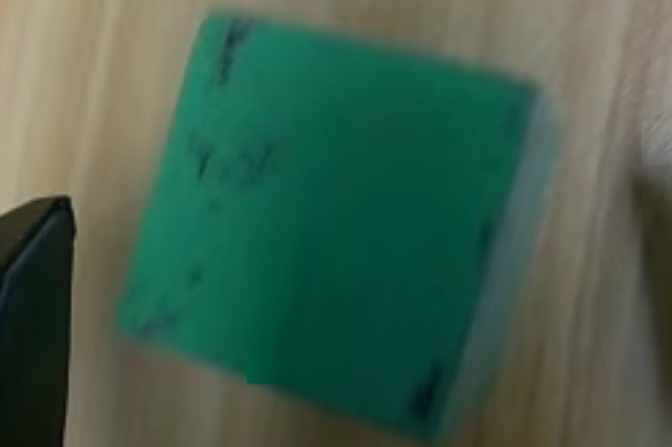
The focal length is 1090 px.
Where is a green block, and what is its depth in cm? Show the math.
Pixel: (336, 239)
Opposite edges: (292, 393), (390, 47)
Size in the image = sqrt((390 - 292)^2 + (393 - 47)^2) = 360 px
True size: about 4.1 cm
Depth = focal length * true size / size in the image = 1090 * 4.1 / 360 = 12.4 cm
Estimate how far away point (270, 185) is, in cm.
12.6
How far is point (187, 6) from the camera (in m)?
0.174
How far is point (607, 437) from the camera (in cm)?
14.4
